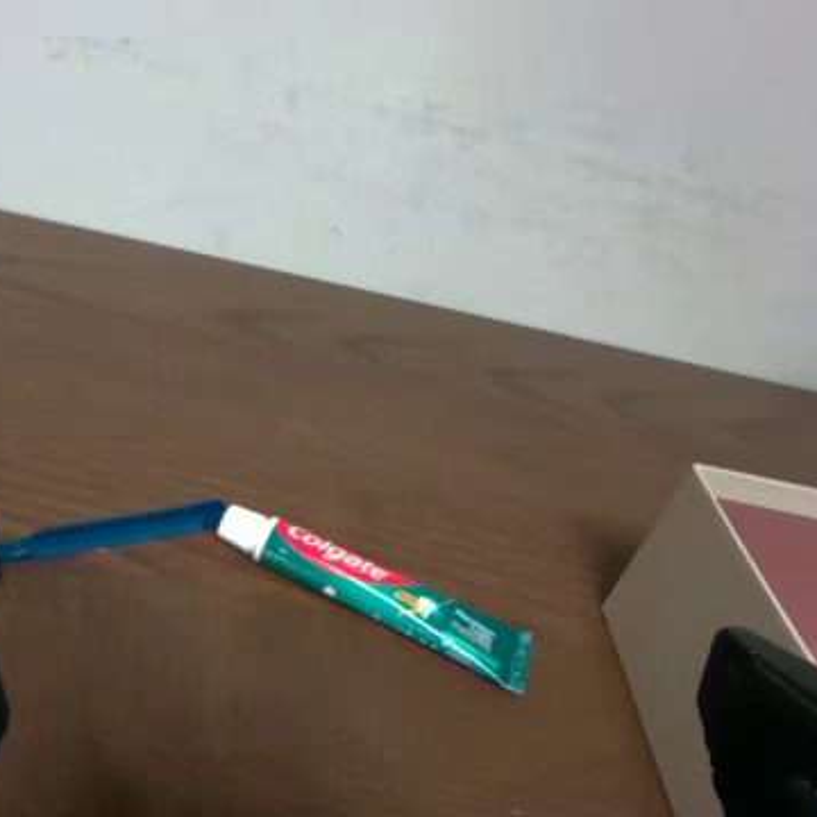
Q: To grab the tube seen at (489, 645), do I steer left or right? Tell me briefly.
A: Should be right.
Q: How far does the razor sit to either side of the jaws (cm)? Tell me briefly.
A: Best guess: 10.6 centimeters to the left.
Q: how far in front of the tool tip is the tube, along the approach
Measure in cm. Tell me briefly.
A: 16.6 centimeters or so.
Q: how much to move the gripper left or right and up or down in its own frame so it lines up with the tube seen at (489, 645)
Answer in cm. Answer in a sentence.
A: Shift 6.5 centimeters to the right and 15.5 centimeters down.
